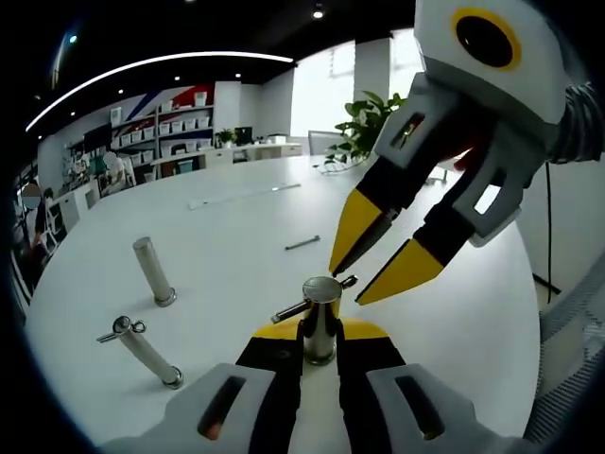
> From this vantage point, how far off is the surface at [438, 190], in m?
0.636 m
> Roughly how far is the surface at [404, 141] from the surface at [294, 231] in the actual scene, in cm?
22.0 cm
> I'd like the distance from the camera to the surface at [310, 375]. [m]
0.107 m
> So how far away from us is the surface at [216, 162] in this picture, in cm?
242.3 cm
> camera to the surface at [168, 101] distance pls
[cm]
306.4 cm
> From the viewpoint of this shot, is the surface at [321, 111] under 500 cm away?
Yes
